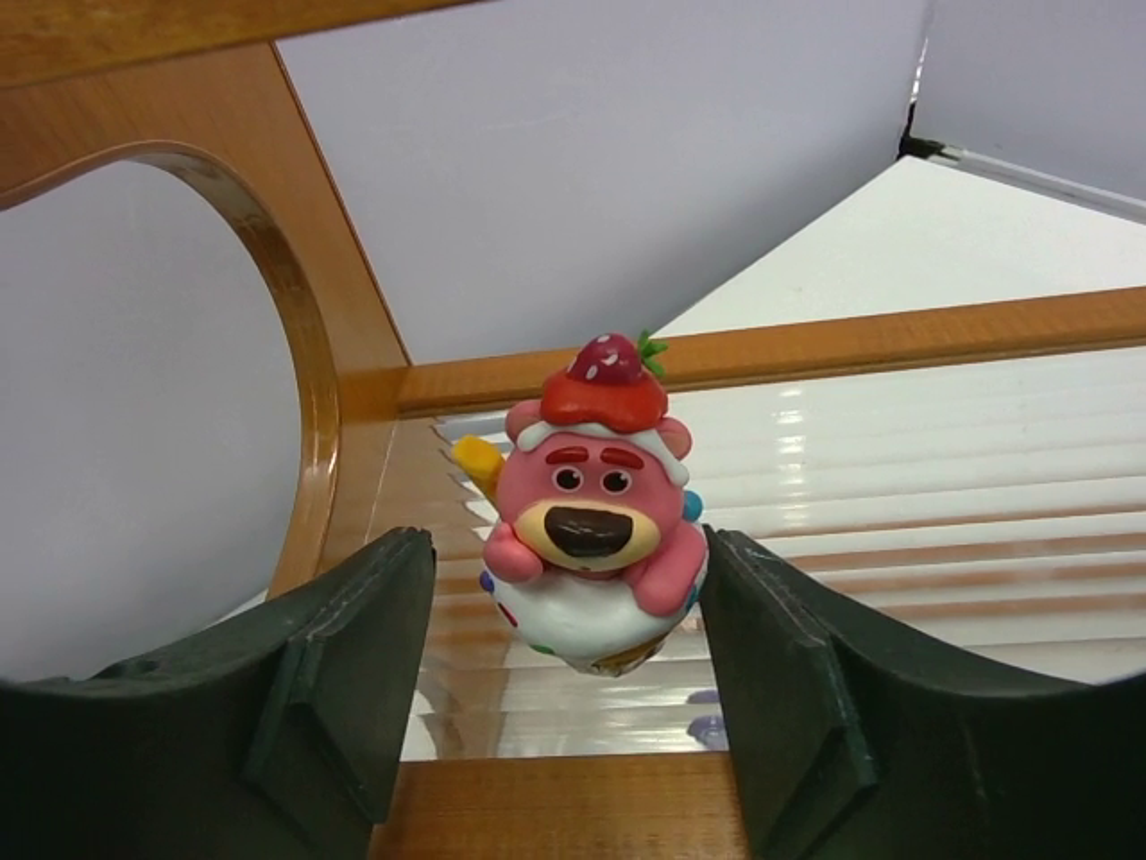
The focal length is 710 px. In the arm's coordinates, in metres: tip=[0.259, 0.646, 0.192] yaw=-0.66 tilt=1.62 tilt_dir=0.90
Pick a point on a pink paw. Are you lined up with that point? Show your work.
Pink paw: at (507, 556)
Where the gripper would land, going straight down: (576, 587)
Error right in the picture ≈ -0.002 m
Error up in the picture ≈ -0.027 m (measured in the arm's xy plane; from this camera angle, the point appears above the landing spot)
Picture right, in the arm's axes = (cos(yaw), sin(yaw)) = (cos(-0.66), sin(-0.66)) = (0.790, -0.613)
Picture up, in the arm's axes = (-sin(yaw), cos(yaw)) = (0.613, 0.790)
Move = error right × picture right + error up × picture up = -0.002 × (0.790, -0.613) + (-0.027) × (0.613, 0.790) = (-0.018, -0.020) m
Goal = tip + move = (0.259, 0.646) + (-0.018, -0.020) = (0.241, 0.626) m
Distance to move = √((-0.018)² + (-0.020)²) = 0.027 m
Lined up (within 0.02 m)? 0.027 ≥ 0.02, so no
